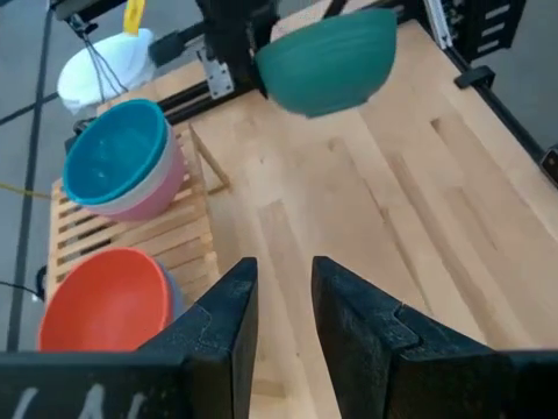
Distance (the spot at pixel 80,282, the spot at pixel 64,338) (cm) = 6
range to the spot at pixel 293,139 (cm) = 72
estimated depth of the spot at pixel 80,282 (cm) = 39
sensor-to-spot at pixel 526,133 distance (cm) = 61
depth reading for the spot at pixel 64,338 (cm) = 37
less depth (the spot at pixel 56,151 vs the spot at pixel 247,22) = spot at pixel 247,22
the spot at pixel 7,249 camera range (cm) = 202
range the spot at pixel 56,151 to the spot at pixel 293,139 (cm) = 216
